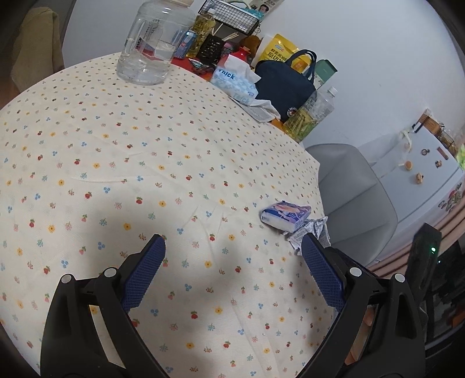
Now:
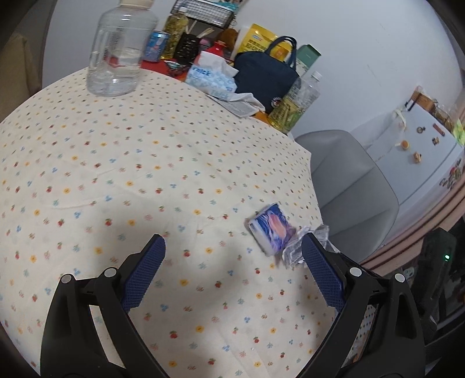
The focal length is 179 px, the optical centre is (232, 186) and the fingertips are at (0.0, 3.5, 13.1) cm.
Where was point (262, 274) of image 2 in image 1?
[274, 266]
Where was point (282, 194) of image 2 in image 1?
[293, 197]
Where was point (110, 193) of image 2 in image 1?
[142, 173]
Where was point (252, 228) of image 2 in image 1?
[269, 222]
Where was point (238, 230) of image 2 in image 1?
[256, 222]
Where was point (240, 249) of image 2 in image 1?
[257, 240]
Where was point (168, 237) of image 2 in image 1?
[196, 222]
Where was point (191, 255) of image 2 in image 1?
[216, 239]
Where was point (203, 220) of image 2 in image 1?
[227, 210]
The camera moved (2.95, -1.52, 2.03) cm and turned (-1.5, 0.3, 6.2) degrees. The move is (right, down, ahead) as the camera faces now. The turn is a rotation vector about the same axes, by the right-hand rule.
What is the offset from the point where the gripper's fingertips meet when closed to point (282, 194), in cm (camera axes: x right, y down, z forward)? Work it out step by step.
In image 1: (293, 197)
Lens distortion: too large to triangulate
Depth by eye ≈ 31.9 cm
Right of the camera ≈ 9.1 cm
Down from the camera ≈ 1.5 cm
From the fingertips = (right, down, depth) - fingertips = (9.1, 1.5, 31.9) - (0.0, 3.5, 13.1) = (9.1, -2.0, 18.8) cm
Between the fingers? no
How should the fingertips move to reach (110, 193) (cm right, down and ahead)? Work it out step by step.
In image 1: (142, 173)
Lens distortion: too large to triangulate
Depth by eye ≈ 16.3 cm
Right of the camera ≈ -13.4 cm
Down from the camera ≈ 0.8 cm
From the fingertips = (right, down, depth) - fingertips = (-13.4, 0.8, 16.3) - (0.0, 3.5, 13.1) = (-13.4, -2.7, 3.2) cm
Between the fingers? no
